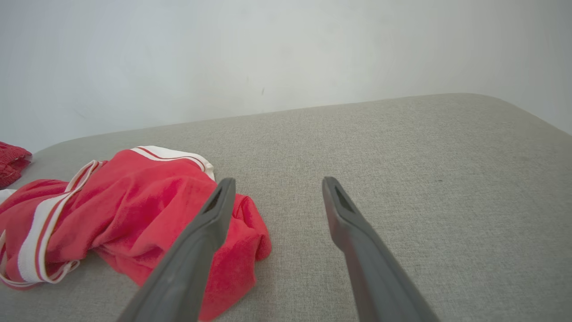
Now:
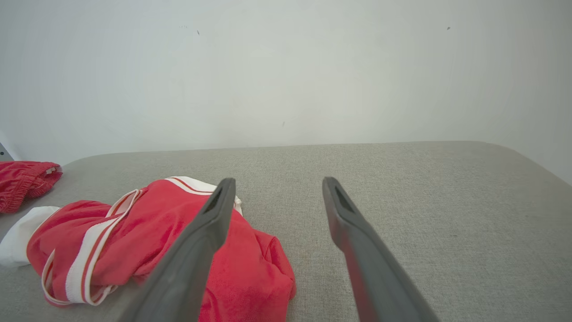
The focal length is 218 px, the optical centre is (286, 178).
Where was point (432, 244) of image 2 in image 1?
[416, 191]
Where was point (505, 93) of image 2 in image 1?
[490, 41]
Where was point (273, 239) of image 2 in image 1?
[246, 199]
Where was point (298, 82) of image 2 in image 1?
[272, 43]
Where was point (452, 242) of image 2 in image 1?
[436, 187]
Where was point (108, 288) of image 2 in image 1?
[68, 264]
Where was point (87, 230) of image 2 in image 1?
[38, 205]
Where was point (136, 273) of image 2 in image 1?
[92, 244]
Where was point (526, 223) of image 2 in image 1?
[514, 163]
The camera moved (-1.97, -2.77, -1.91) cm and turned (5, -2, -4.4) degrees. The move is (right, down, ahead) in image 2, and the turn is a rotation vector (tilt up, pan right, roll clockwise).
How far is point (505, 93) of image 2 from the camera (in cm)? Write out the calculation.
Same point in image 1: (490, 41)
Lens distortion: too large to triangulate
Estimated depth ≈ 47.0 cm
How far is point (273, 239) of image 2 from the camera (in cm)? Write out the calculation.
Same point in image 1: (246, 199)
Lens distortion: small
With the camera's turn undone = (246, 199) rotated by (-5, 2, 4.4) degrees = (251, 215)
Parallax in y = 215 - 239 = -24 px
Pixels from centre = 215 - 178 = 37 px
Depth = (focal length × move down - pixels from centre × move ahead) / parallax = (218 × (-2.77) - 37 × (-1.91)) / (-24) = (-603.86 - (-70.67)) / (-24) = -533.19 / (-24) = 22.2 cm
